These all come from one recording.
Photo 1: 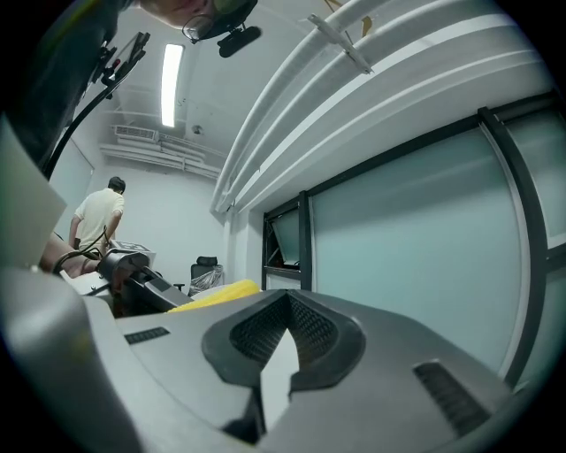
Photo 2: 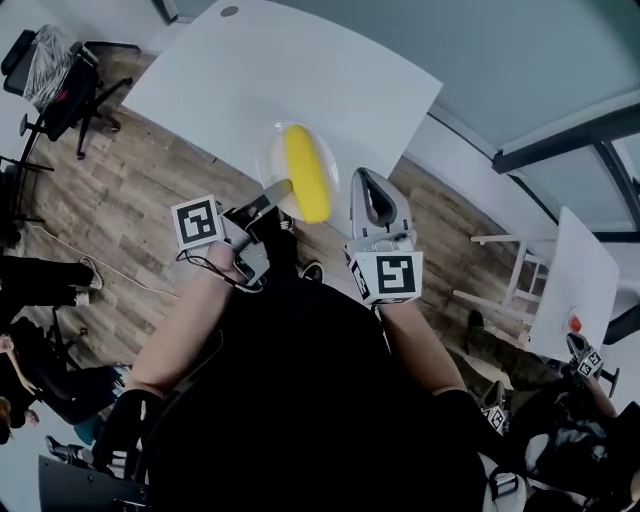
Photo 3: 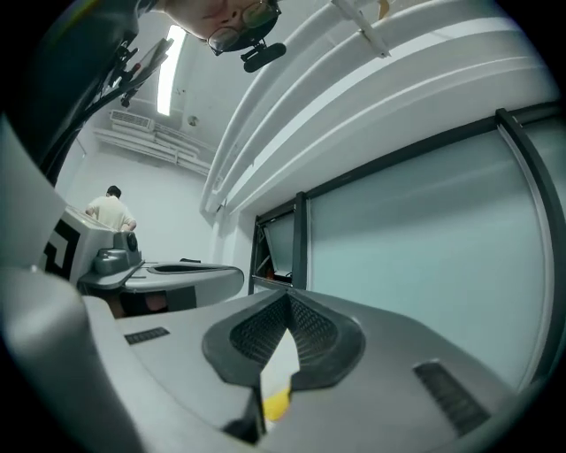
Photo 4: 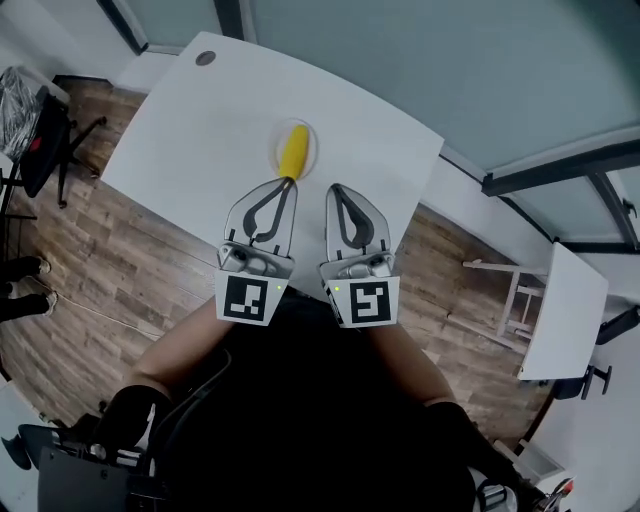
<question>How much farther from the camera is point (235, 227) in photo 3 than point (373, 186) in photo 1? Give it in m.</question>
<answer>0.98 m</answer>
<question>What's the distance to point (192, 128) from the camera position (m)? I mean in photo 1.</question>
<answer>1.78 m</answer>
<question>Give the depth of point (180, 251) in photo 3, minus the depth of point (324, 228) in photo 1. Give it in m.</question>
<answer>0.89 m</answer>
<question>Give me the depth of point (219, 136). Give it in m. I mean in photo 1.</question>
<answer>2.12 m</answer>
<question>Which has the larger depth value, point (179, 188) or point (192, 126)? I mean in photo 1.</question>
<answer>Point (179, 188)</answer>
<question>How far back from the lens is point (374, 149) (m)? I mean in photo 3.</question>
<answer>0.63 m</answer>
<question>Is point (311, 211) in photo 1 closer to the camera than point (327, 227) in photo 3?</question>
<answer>No</answer>
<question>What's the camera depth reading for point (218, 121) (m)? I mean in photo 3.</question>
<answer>1.74 m</answer>
